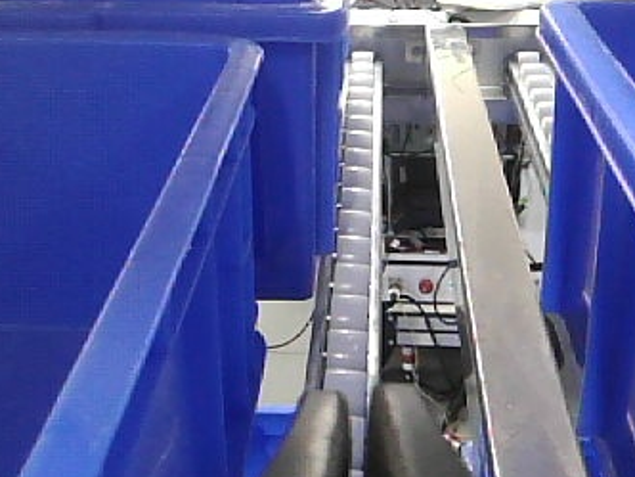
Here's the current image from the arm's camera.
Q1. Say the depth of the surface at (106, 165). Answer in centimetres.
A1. 45.2 centimetres

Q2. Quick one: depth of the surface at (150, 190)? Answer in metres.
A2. 0.456 metres

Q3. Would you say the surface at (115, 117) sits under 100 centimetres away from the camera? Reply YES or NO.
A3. YES

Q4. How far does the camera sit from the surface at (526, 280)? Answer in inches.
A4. 18.4 inches

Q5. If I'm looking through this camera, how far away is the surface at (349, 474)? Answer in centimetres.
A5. 10.5 centimetres

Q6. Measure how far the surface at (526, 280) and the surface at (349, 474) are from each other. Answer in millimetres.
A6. 376 millimetres

